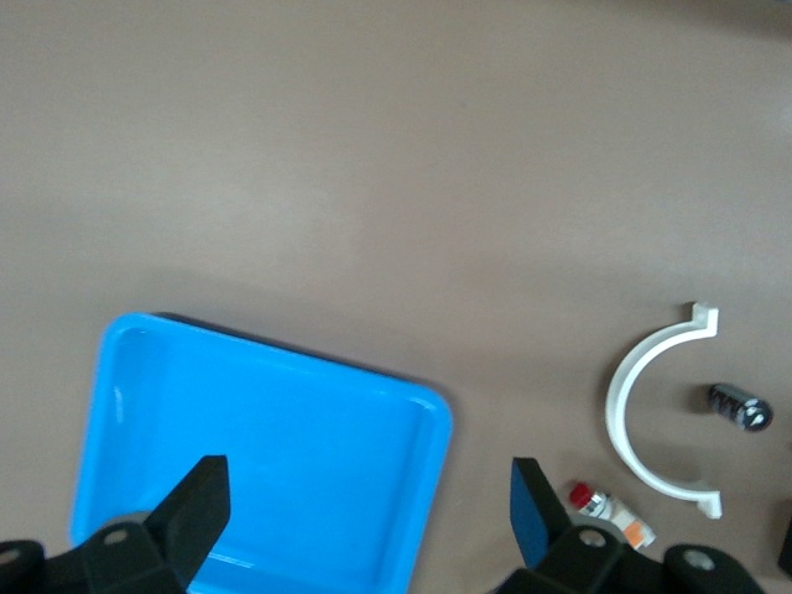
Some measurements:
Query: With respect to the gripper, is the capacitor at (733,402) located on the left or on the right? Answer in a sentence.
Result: Relative to my fingers, the capacitor at (733,402) is on my right.
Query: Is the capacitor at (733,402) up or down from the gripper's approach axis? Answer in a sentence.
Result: For pointing at the capacitor at (733,402), the required vertical shift in the gripper frame is down.
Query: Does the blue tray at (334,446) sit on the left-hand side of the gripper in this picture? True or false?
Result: True
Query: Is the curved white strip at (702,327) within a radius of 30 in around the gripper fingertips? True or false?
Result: True
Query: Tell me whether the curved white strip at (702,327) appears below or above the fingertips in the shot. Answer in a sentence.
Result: The curved white strip at (702,327) appears above the fingertips in the shot.
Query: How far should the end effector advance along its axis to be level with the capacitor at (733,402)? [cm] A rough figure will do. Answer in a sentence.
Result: In the gripper's forward direction, the gap from the tips to the capacitor at (733,402) measures 25 cm.
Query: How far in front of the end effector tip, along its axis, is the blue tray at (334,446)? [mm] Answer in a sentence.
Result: Only counting the approach direction, the blue tray at (334,446) is forward of the fingertip plane by 299 mm.
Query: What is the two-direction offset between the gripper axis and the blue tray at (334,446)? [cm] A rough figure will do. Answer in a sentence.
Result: In the tool frame, pointing the fingers straight at the blue tray at (334,446) calls for a shift of 5 cm left and 11 cm down.
